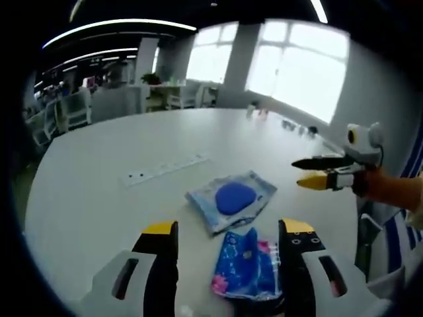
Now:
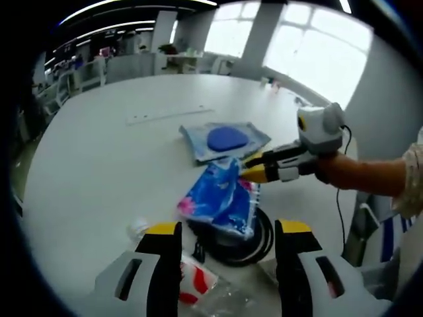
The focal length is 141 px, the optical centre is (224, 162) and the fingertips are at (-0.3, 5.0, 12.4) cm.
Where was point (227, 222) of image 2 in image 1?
[259, 291]
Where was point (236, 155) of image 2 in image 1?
[248, 215]
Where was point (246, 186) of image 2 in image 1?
[264, 248]
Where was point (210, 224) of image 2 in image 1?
[247, 297]
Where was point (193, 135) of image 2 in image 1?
[201, 199]
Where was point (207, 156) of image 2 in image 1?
[222, 224]
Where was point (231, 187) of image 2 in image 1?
[257, 259]
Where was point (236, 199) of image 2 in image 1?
[262, 267]
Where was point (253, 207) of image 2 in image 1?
[276, 268]
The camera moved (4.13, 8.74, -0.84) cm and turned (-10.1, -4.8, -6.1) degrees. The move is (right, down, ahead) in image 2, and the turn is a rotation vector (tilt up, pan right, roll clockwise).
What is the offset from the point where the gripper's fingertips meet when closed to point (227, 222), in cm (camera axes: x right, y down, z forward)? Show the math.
In image 1: (259, 291)
Lens distortion: too large to triangulate
Estimated depth ~ 16.7 cm
Right of the camera ~ 0.4 cm
Down from the camera ~ 7.6 cm
From the fingertips = (right, down, depth) - fingertips = (0.4, 7.6, 16.7) - (-0.3, 5.0, 12.4) = (0.7, 2.6, 4.3) cm
Would the fingertips close on that exact spot? no
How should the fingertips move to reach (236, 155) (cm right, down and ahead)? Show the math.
In image 1: (248, 215)
Lens distortion: too large to triangulate
Estimated depth ~ 31.4 cm
Right of the camera = (x - centre x) * depth / focal length = (236 - 224) * 31.4 / 141 = 2.7 cm
Down from the camera = (y - centre y) * depth / focal length = (155 - 162) * 31.4 / 141 = -1.6 cm
From the fingertips = (right, down, depth) - fingertips = (2.7, -1.6, 31.4) - (-0.3, 5.0, 12.4) = (3.0, -6.6, 19.0) cm
Would the fingertips close on that exact spot? no
